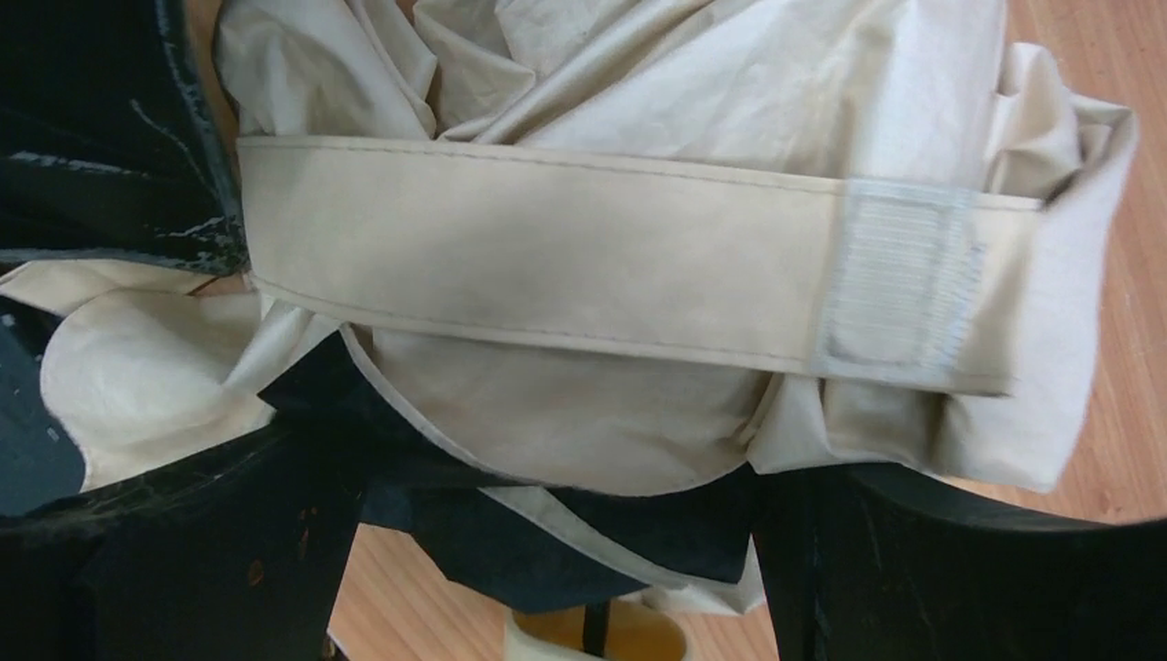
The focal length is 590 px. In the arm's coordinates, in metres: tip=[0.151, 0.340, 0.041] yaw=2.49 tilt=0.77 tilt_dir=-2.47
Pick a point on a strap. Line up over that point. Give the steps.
Strap: pixel (666, 260)
Spot straight below the gripper: (553, 398)
Error right in the image ≈ 0.006 m
Error up in the image ≈ 0.036 m
Image right, in the arm's axes = (cos(yaw), sin(yaw)) = (cos(2.49), sin(2.49)) = (-0.795, 0.606)
Image up, in the arm's axes = (-sin(yaw), cos(yaw)) = (-0.606, -0.795)
Move = error right × image right + error up × image up = 0.006 × (-0.795, 0.606) + 0.036 × (-0.606, -0.795) = (-0.027, -0.025) m
New position = tip + move = (0.151, 0.340) + (-0.027, -0.025) = (0.124, 0.315) m
Distance to move = √((-0.027)² + (-0.025)²) = 0.037 m
Lined up before moving (within 0.02 m)? 0.037 ≥ 0.02, so no
